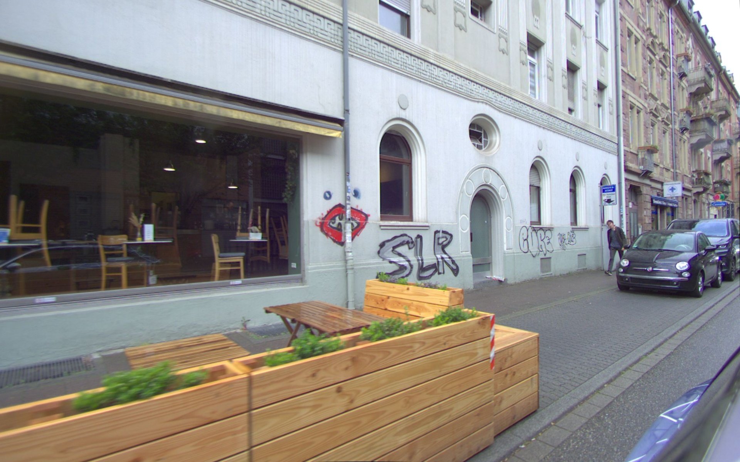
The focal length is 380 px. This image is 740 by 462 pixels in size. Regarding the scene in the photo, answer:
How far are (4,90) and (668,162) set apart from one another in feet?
95.1

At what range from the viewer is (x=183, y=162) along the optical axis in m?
11.3

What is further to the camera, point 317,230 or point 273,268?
point 273,268

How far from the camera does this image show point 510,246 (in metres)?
10.7

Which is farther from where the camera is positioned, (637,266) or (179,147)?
(179,147)

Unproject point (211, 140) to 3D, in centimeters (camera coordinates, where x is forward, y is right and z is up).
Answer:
(1063, -426, 230)

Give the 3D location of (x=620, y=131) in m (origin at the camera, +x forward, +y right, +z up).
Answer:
(16.79, 11.20, 4.00)

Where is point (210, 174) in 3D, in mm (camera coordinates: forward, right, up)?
(11837, -4788, 1536)

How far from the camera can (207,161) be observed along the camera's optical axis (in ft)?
38.6

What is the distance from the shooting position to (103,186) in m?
8.55

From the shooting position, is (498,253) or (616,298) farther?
(498,253)

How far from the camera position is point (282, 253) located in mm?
7771

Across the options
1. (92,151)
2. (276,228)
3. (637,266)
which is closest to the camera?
(276,228)

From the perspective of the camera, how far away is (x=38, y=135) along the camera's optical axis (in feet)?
30.3

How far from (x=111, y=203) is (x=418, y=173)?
6858mm

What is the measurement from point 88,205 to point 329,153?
23.6 ft

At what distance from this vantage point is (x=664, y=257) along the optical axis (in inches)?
340

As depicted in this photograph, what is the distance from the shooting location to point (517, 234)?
35.9ft

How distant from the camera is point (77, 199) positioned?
9.69 m

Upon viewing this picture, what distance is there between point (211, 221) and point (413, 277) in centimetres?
466

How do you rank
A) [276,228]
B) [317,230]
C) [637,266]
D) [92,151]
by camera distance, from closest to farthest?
[317,230] → [276,228] → [637,266] → [92,151]

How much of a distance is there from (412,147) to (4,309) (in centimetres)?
713

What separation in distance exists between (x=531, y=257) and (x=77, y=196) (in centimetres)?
1244
